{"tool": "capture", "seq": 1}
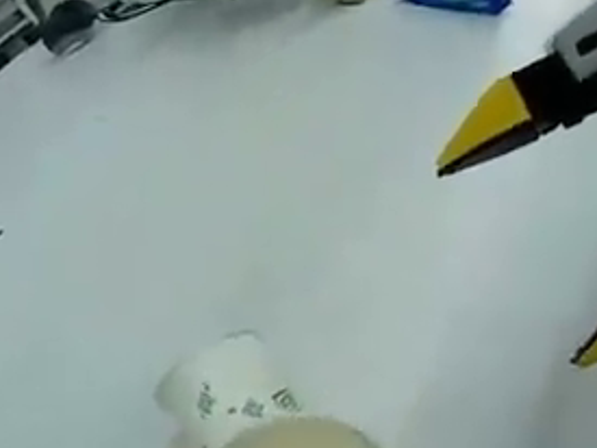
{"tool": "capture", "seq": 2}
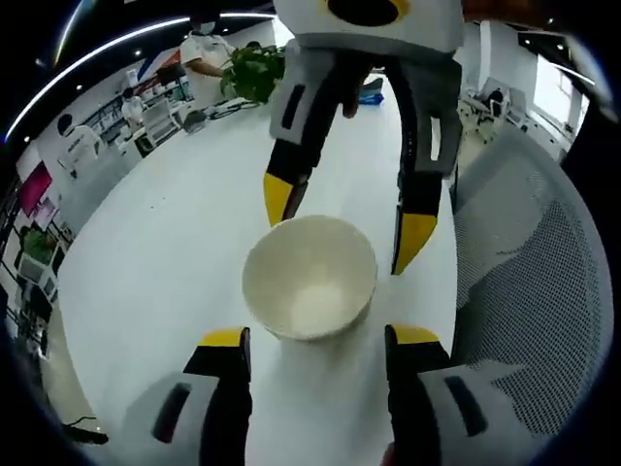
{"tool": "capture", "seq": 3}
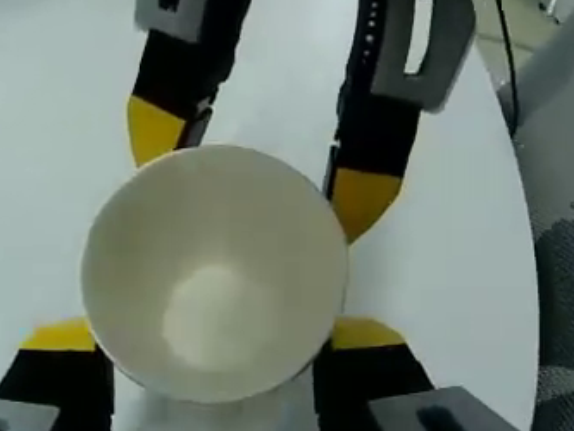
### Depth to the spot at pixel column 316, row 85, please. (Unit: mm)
323

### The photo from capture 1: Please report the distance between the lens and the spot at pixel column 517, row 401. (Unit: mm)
244

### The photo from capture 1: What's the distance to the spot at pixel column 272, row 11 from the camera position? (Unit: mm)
727

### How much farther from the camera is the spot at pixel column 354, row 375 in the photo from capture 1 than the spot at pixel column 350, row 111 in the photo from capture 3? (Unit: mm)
176

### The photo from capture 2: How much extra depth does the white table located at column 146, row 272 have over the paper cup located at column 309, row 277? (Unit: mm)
131

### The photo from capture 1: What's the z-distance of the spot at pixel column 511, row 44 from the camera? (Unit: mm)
571

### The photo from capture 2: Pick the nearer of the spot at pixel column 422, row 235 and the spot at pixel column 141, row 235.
spot at pixel column 422, row 235

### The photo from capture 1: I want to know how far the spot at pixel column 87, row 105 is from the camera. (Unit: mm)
600

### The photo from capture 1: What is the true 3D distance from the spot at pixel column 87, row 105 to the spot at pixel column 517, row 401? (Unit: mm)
632

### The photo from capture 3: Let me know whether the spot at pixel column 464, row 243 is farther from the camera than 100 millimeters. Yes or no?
yes

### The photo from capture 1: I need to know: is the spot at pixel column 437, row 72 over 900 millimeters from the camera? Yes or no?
no

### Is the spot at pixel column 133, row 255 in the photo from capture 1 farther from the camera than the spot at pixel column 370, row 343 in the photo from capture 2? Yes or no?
yes

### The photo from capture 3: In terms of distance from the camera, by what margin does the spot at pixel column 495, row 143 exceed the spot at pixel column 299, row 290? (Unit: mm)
200

